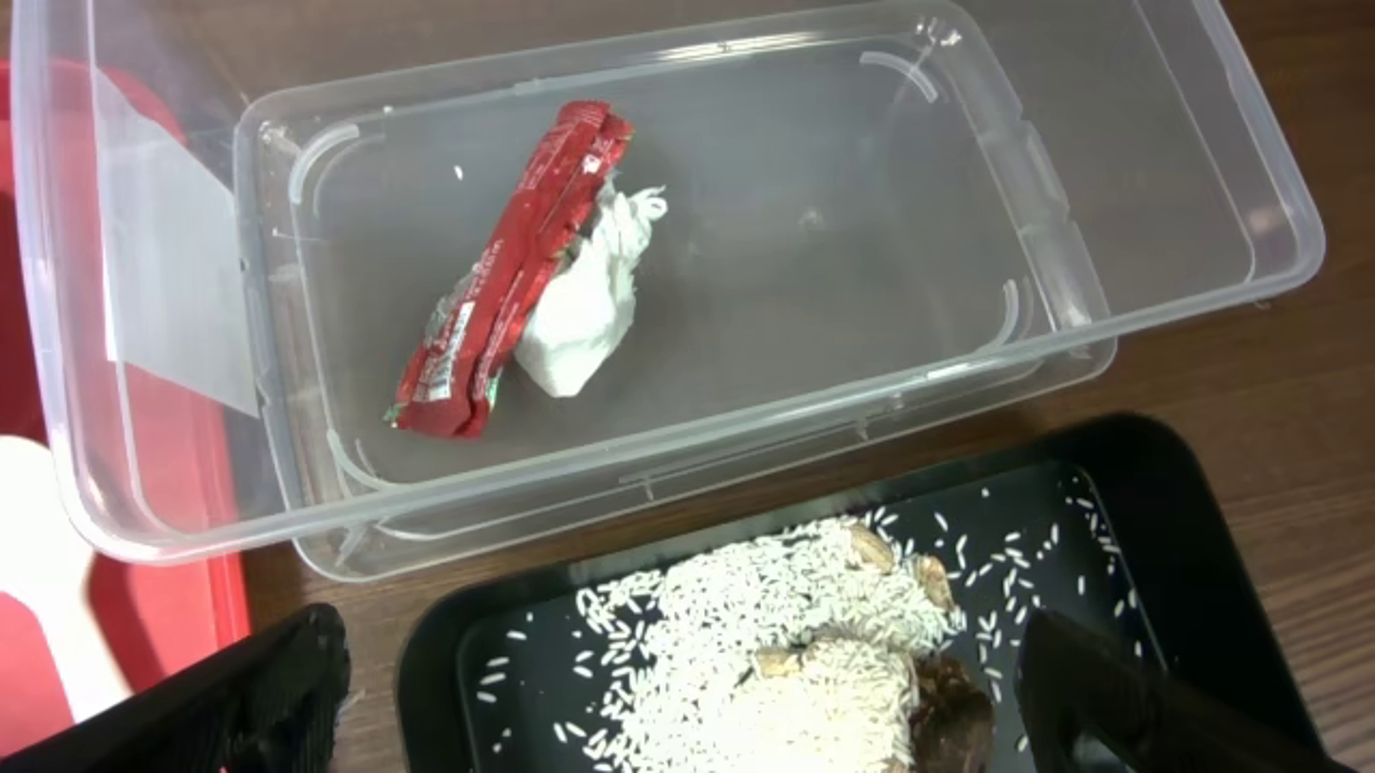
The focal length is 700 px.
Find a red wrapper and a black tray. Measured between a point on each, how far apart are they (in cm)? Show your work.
Red wrapper: pixel (445, 394), depth ~ 20.7 cm
Black tray: pixel (1109, 473), depth ~ 26.2 cm
Difference across the image ~ 23.4 cm
Depth difference = 26.2 - 20.7 = 5.5 cm
Straight-line distance = sqrt(difference across the image**2 + depth difference**2) = sqrt(23.4**2 + 5.5**2) = 24.0 cm
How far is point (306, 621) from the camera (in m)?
0.085
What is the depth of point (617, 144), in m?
0.247
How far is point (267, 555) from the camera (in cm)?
22.6
